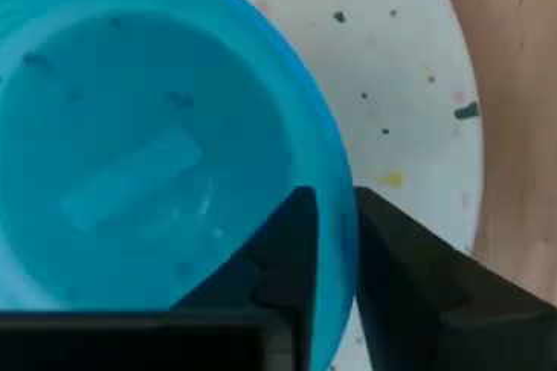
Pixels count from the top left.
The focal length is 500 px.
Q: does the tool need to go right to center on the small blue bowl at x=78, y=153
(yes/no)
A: No.
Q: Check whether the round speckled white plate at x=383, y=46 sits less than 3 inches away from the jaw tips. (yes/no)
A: Yes.
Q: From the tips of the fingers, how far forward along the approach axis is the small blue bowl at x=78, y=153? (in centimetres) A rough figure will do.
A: 3 centimetres.
